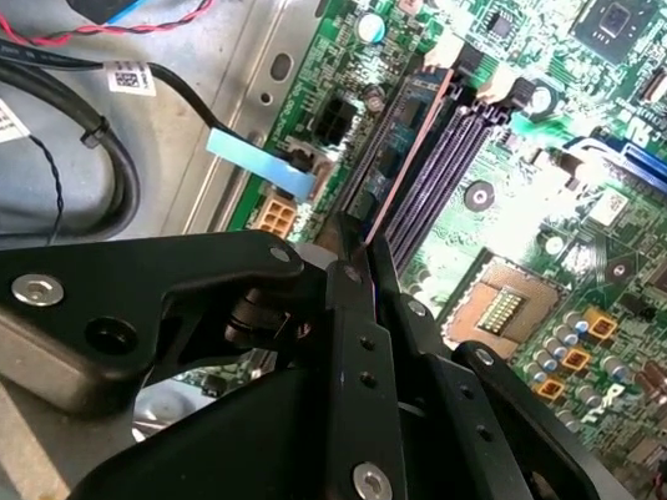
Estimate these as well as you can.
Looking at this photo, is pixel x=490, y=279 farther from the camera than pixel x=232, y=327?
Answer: Yep
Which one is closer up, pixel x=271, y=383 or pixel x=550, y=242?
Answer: Pixel x=271, y=383
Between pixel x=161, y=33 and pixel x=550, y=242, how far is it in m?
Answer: 0.161m
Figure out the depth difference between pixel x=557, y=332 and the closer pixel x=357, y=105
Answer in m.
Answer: 0.049m
